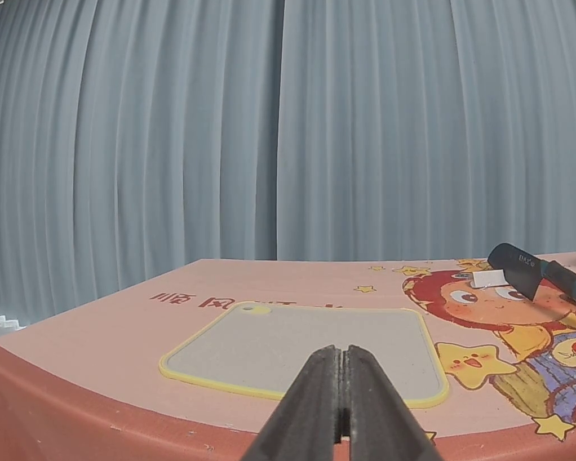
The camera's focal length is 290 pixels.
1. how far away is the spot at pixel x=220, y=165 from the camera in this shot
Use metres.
1.24m or so.
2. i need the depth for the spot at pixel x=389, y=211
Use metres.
Close to 1.14m.
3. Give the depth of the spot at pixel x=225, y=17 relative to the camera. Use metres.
1.18m or so.
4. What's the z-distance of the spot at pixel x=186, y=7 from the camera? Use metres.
It's roughly 1.23m from the lens.
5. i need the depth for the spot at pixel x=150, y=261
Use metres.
Somewhere near 1.39m.
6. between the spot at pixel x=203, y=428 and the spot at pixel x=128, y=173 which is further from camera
The spot at pixel x=128, y=173 sits farther back.
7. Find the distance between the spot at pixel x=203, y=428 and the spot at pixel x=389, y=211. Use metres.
They're about 1.09m apart.
